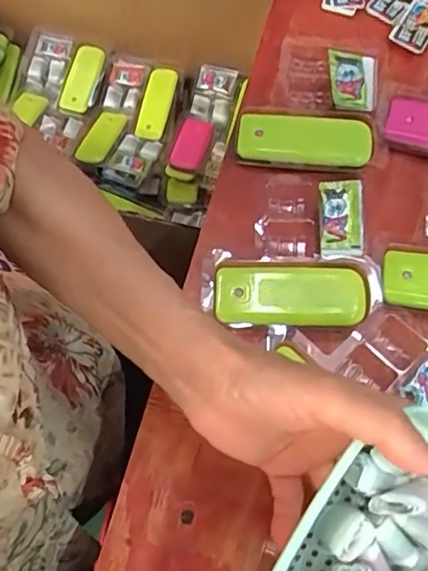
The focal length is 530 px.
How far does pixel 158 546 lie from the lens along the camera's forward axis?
316mm

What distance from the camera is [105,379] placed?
47.4 centimetres

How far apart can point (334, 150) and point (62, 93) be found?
524 millimetres

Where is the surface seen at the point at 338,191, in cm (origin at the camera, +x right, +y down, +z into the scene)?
(9.2, -6.8, 40.6)

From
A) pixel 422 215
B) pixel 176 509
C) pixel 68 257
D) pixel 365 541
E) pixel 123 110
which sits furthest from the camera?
pixel 123 110

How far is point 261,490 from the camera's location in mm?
329

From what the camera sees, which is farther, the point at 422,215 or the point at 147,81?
the point at 147,81

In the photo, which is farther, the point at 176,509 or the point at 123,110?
the point at 123,110

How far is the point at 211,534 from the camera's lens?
1.054 ft

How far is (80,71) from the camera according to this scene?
0.81m

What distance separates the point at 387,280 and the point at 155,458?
21.0 centimetres

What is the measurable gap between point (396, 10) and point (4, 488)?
51.2cm

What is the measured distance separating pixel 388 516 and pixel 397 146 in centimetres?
30.3

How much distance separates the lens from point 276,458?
27.6 cm

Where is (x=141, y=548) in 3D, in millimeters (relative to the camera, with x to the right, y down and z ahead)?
(-45, 165, 314)

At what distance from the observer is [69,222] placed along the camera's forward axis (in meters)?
0.29

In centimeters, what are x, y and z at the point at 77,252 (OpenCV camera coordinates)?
(-7.5, -1.7, 28.9)

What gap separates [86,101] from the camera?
2.634 ft

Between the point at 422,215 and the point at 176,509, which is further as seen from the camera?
the point at 422,215

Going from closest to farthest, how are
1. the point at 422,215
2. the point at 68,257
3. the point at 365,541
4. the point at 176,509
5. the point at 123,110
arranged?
the point at 365,541, the point at 68,257, the point at 176,509, the point at 422,215, the point at 123,110

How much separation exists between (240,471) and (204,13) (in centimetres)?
64.1

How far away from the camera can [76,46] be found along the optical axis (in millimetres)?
823

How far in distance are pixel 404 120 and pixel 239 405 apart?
1.025ft
